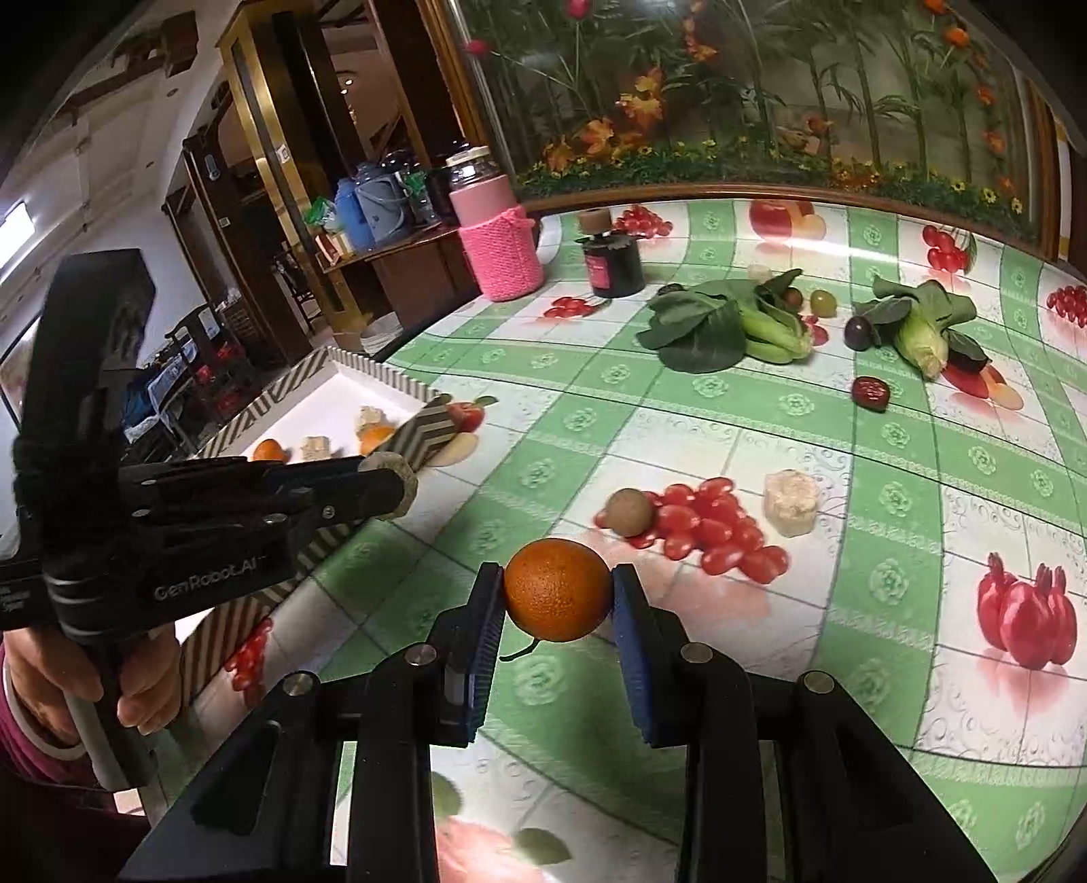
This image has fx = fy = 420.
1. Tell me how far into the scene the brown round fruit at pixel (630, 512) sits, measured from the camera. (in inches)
7.1 inches
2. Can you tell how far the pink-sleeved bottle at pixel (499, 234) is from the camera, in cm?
39.5 centimetres
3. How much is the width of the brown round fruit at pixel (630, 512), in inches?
0.9 inches
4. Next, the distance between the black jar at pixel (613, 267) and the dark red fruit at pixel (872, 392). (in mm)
264 millimetres
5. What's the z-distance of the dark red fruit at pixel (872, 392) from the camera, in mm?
192 millimetres
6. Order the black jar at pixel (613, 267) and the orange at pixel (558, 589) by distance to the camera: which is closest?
the orange
